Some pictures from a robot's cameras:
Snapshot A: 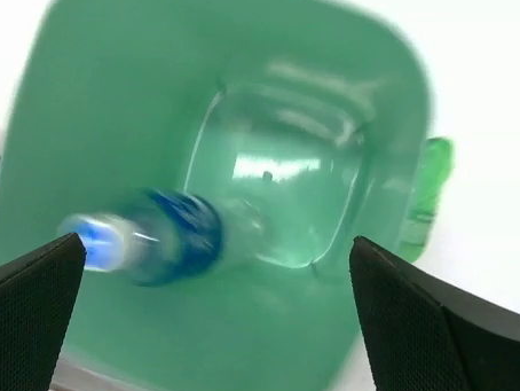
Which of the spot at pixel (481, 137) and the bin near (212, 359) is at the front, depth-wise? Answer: the bin near (212, 359)
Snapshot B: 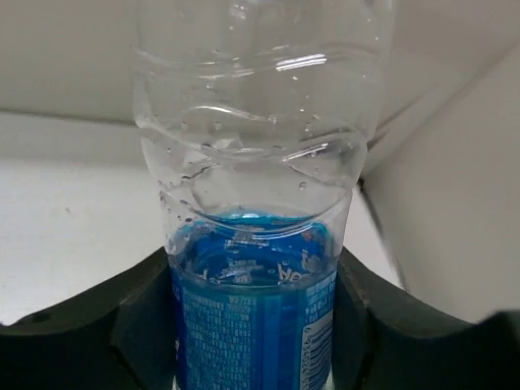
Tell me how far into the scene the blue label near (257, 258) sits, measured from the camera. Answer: 11.0 centimetres
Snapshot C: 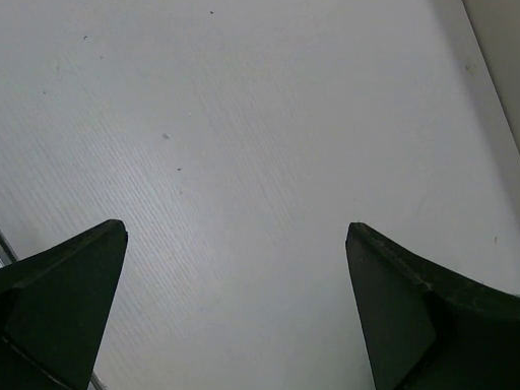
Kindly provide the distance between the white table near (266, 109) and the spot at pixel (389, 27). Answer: 24.3 centimetres
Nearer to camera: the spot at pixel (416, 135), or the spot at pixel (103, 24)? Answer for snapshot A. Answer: the spot at pixel (416, 135)
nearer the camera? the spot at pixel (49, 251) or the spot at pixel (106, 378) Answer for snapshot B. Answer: the spot at pixel (106, 378)
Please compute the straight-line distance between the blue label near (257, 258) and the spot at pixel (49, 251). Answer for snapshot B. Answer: 49.2 centimetres
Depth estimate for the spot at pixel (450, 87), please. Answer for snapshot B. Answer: 78.3 centimetres
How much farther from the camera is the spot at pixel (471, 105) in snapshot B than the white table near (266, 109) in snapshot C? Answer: 38.9 centimetres
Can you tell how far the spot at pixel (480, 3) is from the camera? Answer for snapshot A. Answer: 42.5 centimetres
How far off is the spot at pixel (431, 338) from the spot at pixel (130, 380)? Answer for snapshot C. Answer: 25.5 centimetres
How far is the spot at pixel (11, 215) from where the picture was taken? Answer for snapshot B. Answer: 52.1 centimetres
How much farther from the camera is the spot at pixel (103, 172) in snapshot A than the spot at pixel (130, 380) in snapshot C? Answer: 4.2 centimetres
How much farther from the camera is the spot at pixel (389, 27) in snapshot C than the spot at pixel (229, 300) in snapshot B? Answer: 40.1 centimetres
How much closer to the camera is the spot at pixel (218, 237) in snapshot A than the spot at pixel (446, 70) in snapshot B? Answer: 32.1 centimetres
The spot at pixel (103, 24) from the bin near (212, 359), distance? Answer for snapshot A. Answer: 20.6 centimetres
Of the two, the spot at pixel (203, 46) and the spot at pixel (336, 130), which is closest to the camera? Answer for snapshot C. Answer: the spot at pixel (203, 46)
